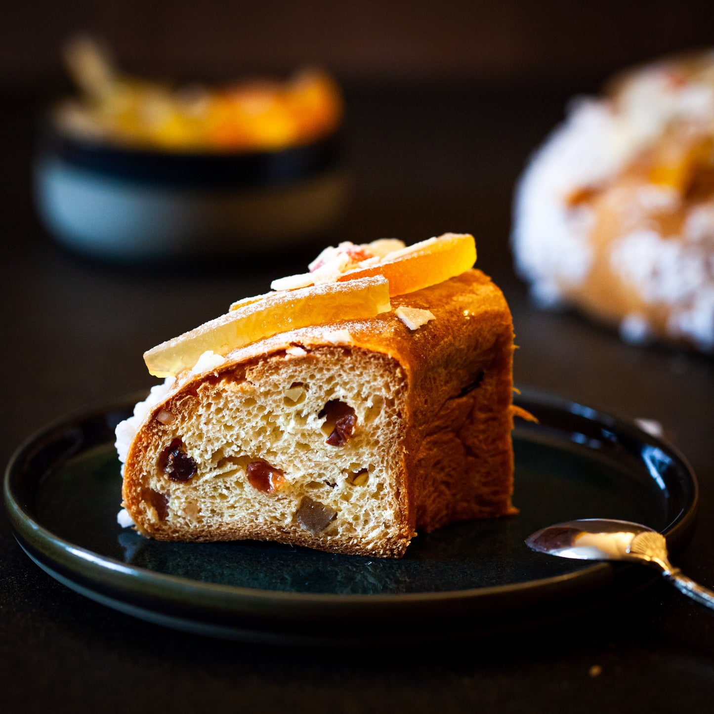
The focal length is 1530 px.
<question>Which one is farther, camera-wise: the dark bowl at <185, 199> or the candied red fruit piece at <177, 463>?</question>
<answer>dark bowl</answer>
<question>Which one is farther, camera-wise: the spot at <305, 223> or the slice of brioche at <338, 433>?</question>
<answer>spot at <305, 223></answer>
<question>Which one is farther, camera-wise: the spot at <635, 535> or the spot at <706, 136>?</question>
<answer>spot at <706, 136></answer>
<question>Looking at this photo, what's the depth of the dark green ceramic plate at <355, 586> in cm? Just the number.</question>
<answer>37.4</answer>
